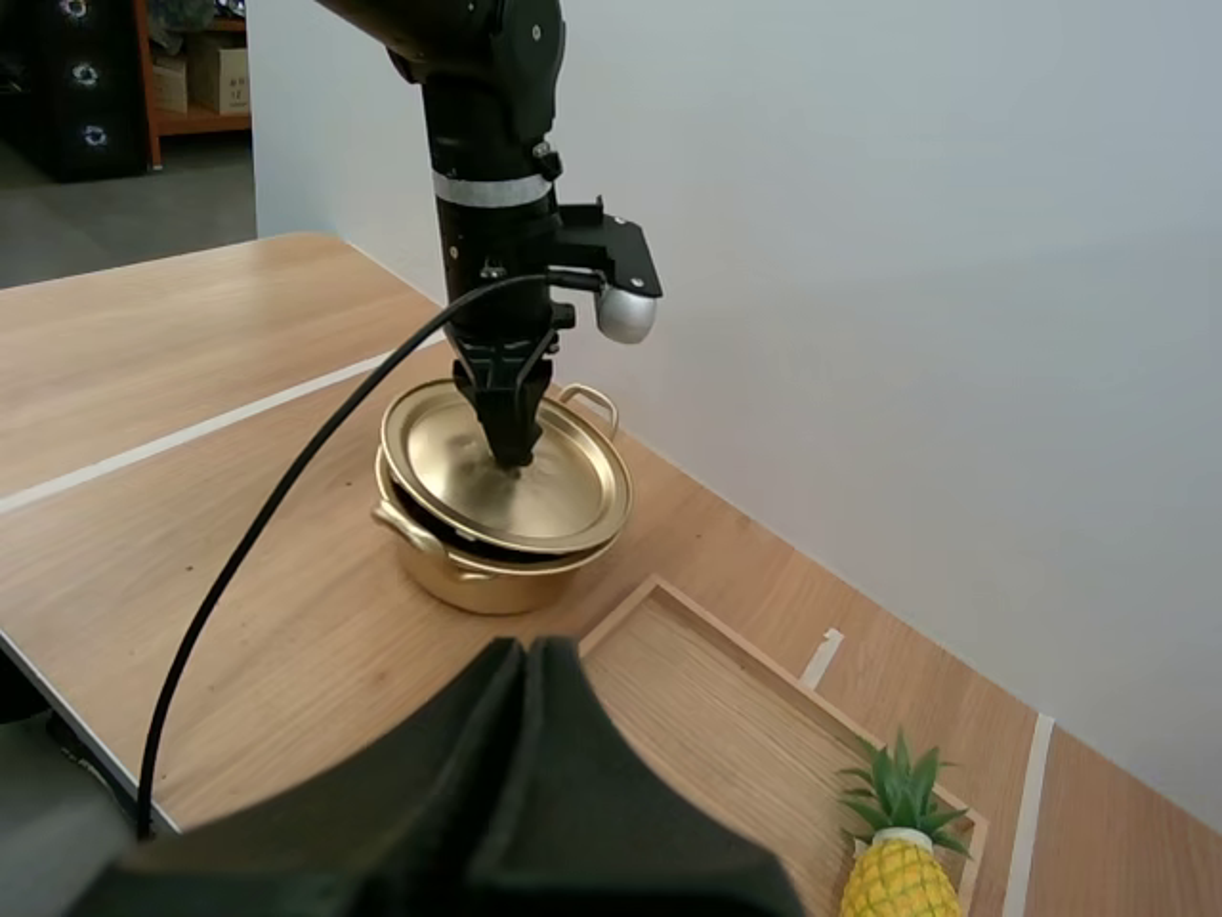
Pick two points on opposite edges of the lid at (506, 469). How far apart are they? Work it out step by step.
True size: about 16.3 cm
Edges: (382, 446), (630, 493)
Size in pixels = sqrt((630 - 382)^2 + (493 - 446)^2) = 252 px
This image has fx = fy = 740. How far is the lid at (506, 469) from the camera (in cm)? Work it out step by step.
Distance = focal length * true size / size in pixels = 740 * 16.3 / 252 = 47.9 cm
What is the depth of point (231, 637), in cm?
42.2
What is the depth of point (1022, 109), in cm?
41.9
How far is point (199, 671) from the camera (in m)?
0.401
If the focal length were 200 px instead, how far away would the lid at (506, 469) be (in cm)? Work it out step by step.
Distance = focal length * true size / size in pixels = 200 * 16.3 / 252 = 12.9 cm
